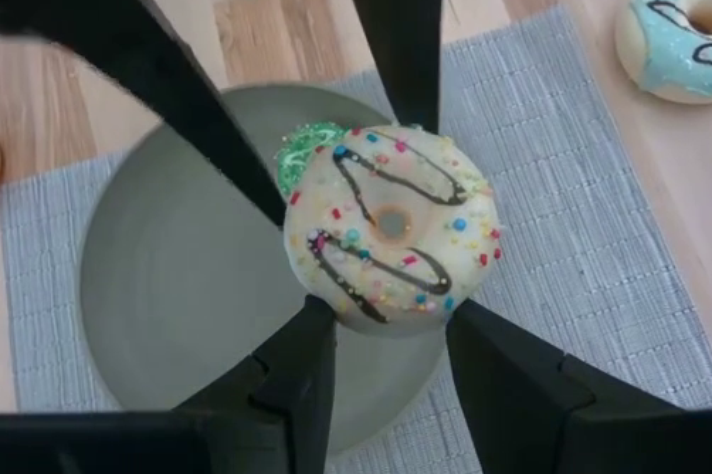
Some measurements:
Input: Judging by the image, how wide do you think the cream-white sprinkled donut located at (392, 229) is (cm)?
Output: 4.8cm.
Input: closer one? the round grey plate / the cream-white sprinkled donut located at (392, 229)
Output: The cream-white sprinkled donut.
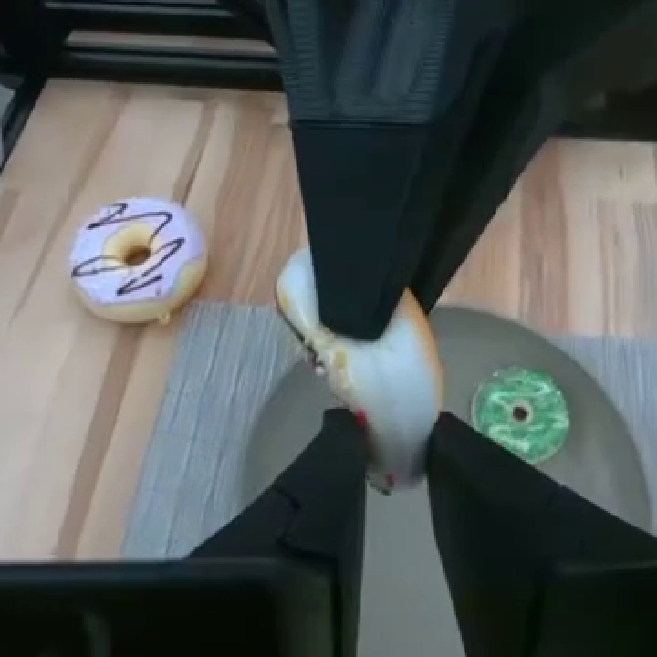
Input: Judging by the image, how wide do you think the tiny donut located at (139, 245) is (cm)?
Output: 8.0cm.
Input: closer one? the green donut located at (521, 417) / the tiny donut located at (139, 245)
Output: The green donut.
